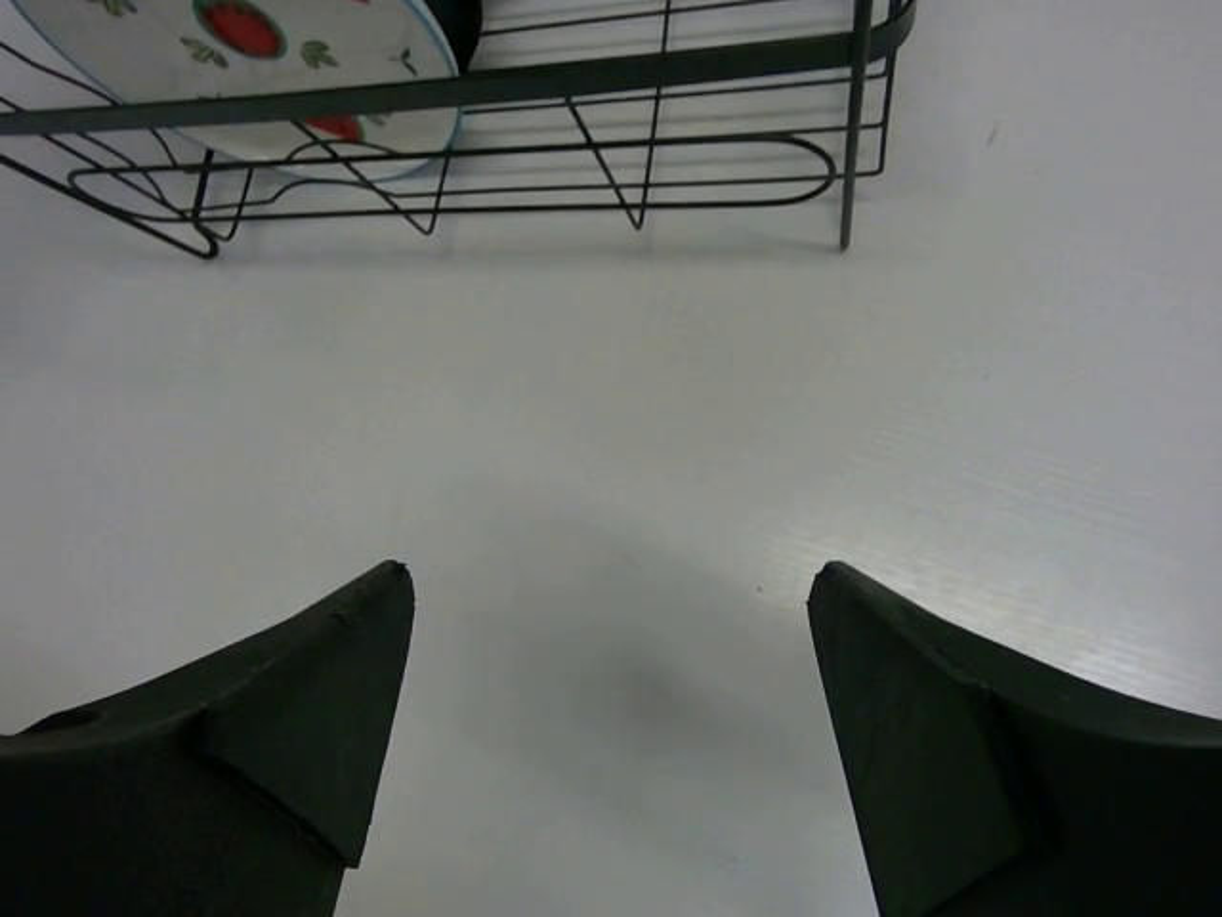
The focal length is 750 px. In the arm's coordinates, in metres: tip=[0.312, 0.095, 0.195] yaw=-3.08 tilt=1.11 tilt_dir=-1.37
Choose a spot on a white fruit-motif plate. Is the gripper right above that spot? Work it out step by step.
White fruit-motif plate: pixel (146, 48)
Spot straight below the gripper: (737, 618)
Error right in the image ≈ -0.269 m
Error up in the image ≈ 0.281 m
Image right, in the arm's axes = (cos(yaw), sin(yaw)) = (cos(-3.08), sin(-3.08)) = (-0.998, -0.062)
Image up, in the arm's axes = (-sin(yaw), cos(yaw)) = (0.062, -0.998)
Move = error right × image right + error up × image up = -0.269 × (-0.998, -0.062) + 0.281 × (0.062, -0.998) = (0.286, -0.264) m
New position = tip + move = (0.312, 0.095) + (0.286, -0.264) = (0.598, -0.169) m
Distance to move = √(0.286² + (-0.264)²) = 0.389 m
Lined up (within 0.02 m)? 0.389 ≥ 0.02, so no
